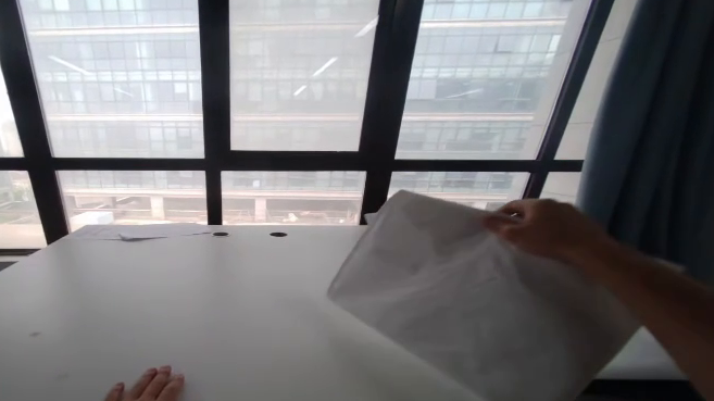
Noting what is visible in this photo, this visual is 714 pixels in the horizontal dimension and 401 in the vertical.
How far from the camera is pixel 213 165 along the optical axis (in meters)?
1.61

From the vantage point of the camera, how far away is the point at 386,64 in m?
1.77

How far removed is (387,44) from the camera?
1.76 m

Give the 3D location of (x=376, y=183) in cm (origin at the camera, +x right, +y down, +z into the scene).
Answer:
(8.0, -11.0, 189.8)

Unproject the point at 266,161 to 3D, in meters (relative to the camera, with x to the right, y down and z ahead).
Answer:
(-0.431, -0.253, 1.676)

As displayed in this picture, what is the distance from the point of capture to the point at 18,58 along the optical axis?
125.5 centimetres

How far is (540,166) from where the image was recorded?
7.717 feet

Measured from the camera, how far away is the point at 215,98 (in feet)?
4.93

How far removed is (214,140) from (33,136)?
84.3 cm

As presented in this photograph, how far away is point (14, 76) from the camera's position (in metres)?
1.26

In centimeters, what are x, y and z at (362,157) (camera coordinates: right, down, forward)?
(1.2, -27.4, 183.9)

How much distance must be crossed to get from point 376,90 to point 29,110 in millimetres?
1587

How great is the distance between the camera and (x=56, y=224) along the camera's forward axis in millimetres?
1493

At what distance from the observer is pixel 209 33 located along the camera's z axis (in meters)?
1.43
